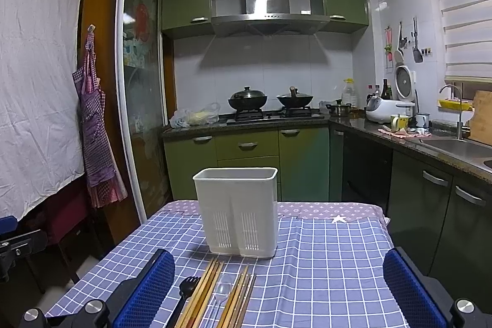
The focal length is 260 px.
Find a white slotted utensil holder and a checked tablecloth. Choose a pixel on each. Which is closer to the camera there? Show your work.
White slotted utensil holder: pixel (238, 215), depth ≈ 44.5 cm
Checked tablecloth: pixel (320, 303), depth ≈ 35.1 cm
Comparison: 35.1 < 44.5
Answer: checked tablecloth
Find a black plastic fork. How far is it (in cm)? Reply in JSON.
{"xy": [178, 309], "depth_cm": 34.0}
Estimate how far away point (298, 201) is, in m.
2.135
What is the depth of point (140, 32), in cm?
134.5
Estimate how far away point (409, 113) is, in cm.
152.4
